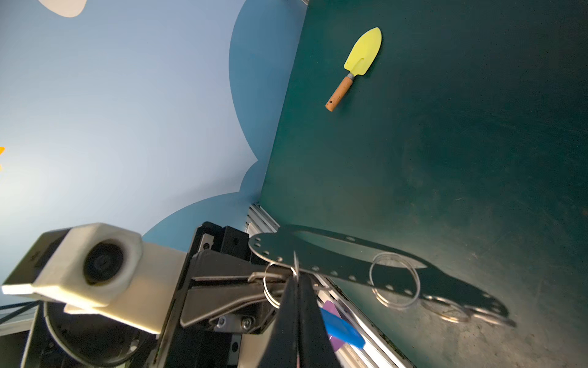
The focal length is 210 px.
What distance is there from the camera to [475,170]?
29.8 cm

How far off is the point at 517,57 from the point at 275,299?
407mm

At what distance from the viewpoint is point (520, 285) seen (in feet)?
0.83

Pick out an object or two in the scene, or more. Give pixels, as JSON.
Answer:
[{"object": "keyring", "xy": [395, 281]}]

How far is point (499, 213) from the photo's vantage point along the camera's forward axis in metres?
0.27

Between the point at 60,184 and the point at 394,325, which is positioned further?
the point at 60,184

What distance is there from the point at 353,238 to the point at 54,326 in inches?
16.28

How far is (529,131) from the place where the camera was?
26.2 centimetres

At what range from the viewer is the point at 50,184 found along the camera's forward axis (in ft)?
1.57

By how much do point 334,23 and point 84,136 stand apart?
0.69m

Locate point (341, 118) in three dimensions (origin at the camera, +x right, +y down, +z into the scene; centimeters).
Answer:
(11.1, -11.2, 50.5)

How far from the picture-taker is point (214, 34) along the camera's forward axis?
1.947 ft

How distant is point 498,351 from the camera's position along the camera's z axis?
0.852ft

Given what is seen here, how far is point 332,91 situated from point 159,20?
0.47 meters

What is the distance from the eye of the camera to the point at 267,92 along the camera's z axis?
70.2 cm

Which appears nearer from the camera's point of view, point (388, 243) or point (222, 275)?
point (222, 275)

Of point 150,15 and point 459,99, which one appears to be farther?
point 150,15

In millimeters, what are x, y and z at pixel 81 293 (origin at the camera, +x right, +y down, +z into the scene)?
(-98, 54, 95)
